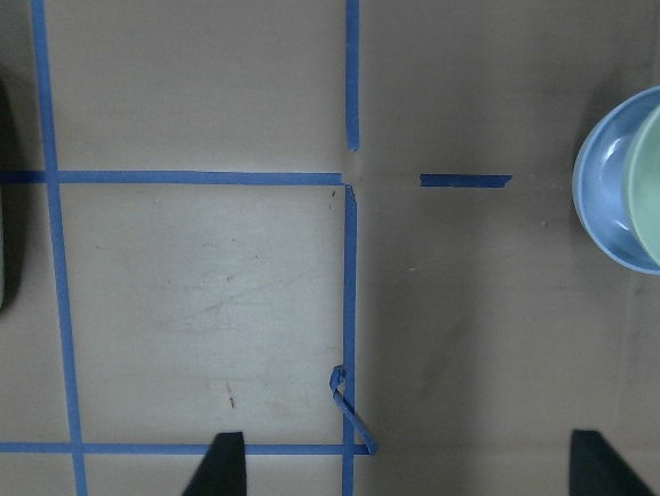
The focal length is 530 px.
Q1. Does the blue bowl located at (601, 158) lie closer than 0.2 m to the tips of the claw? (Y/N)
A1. N

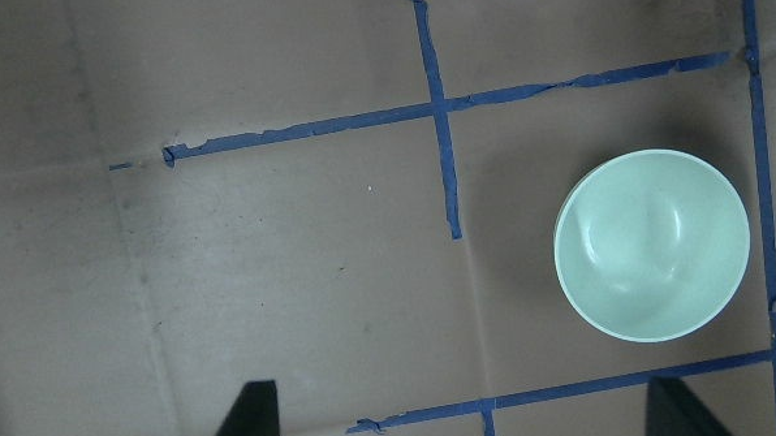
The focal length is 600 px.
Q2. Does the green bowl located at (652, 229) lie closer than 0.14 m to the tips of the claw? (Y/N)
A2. N

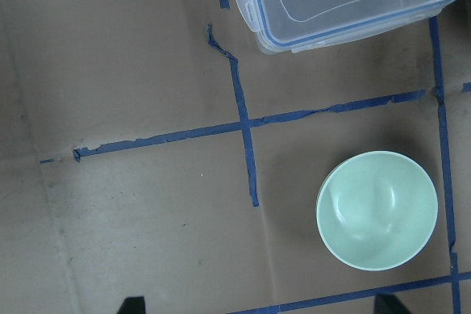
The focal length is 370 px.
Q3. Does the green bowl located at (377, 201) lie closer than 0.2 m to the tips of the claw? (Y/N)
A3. N

